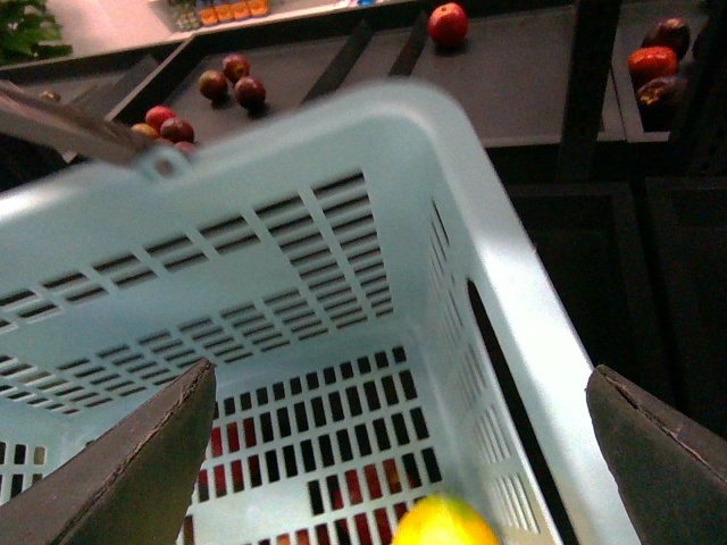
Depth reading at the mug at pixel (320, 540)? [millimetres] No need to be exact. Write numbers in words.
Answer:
not in frame
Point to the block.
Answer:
can't see any block
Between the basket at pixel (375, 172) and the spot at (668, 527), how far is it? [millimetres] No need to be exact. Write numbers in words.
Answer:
one hundred sixty-eight millimetres
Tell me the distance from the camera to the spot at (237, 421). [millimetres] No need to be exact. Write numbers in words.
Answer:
three hundred forty-six millimetres
